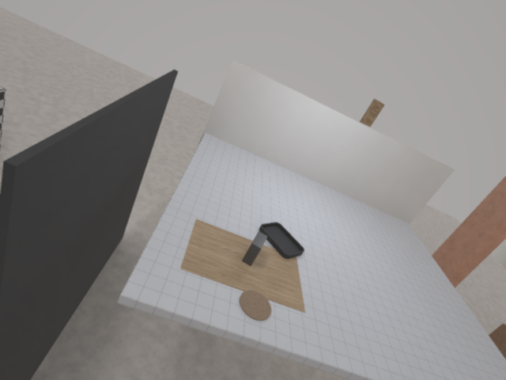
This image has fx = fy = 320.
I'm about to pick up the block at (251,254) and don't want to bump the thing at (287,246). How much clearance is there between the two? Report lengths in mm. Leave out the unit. 83
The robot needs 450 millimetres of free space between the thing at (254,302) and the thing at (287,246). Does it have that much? No
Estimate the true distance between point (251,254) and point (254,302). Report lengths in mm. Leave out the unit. 143
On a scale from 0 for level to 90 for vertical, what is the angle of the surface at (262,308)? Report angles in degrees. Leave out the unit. 0
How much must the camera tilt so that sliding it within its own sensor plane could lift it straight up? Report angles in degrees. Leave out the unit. 26
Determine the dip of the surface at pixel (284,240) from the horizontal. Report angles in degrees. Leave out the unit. 1
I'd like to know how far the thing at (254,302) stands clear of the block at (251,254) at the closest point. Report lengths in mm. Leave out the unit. 93
